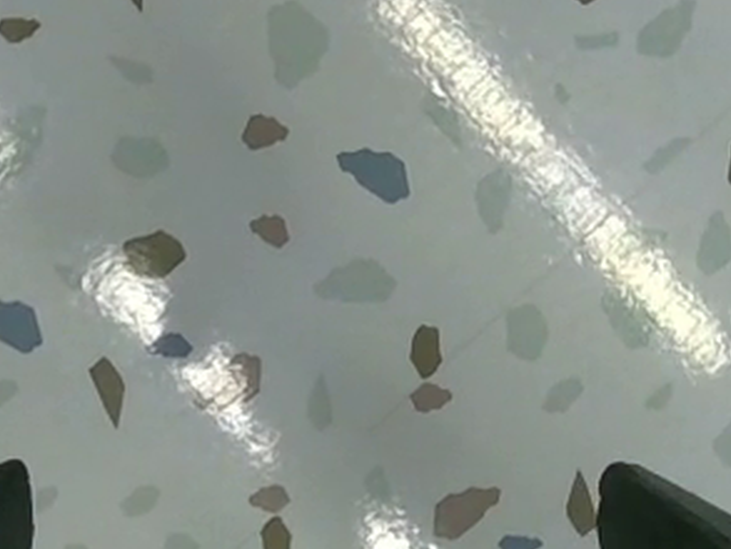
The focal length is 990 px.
The photo places the spot at pixel (x=340, y=138) at a depth of ten inches.
The distance separating the spot at pixel (x=532, y=183) and the spot at pixel (x=340, y=138) is roughly two inches.
The spot at pixel (x=687, y=118) lies at a distance from the spot at pixel (x=465, y=128) of about two inches.
